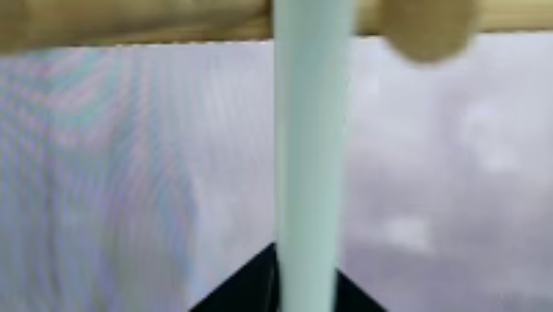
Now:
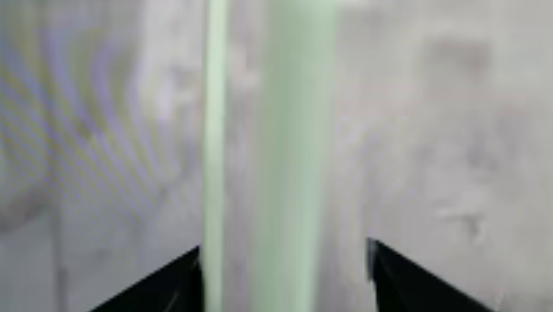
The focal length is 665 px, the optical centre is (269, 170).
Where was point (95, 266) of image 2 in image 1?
out of view
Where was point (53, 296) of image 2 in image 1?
out of view
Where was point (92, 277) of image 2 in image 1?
out of view
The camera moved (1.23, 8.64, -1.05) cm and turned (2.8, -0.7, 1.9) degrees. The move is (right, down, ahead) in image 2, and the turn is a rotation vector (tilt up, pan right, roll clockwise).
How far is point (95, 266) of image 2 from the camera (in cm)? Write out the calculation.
Match in image 1: out of view, so can't triangulate
Depth by eye: about 22.6 cm
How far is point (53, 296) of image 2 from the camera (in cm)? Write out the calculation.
Match in image 1: out of view, so can't triangulate
Depth by eye: about 23.4 cm
